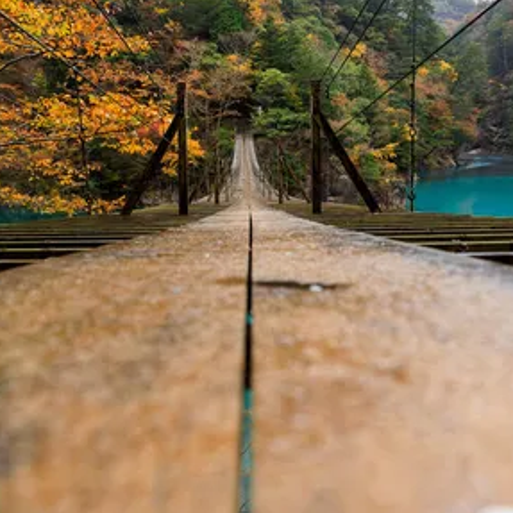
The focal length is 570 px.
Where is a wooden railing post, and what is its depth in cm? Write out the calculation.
Position in the image: (315, 147)
Endpoints: (315, 81), (317, 213)
Size in pixels = sqrt((317 - 315)**2 + (213 - 81)**2) = 132 px
Real size ~ 110.0 cm
Depth = focal length * real size / size in pixels = 570 * 110.0 / 132 = 475.0 cm
